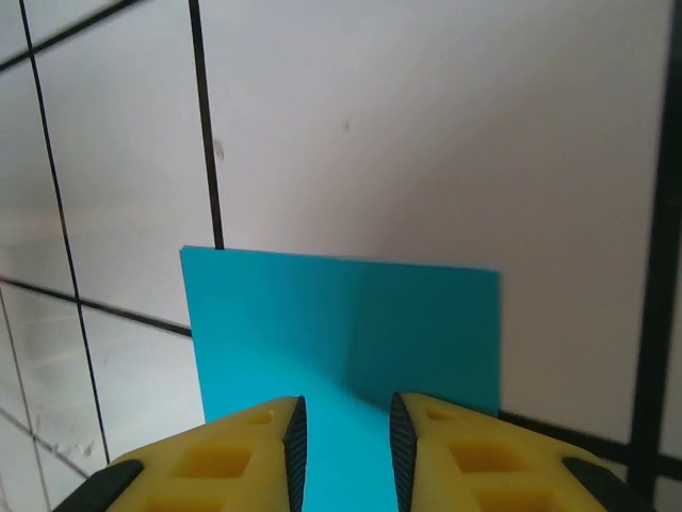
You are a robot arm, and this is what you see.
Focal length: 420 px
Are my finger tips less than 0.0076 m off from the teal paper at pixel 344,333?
no
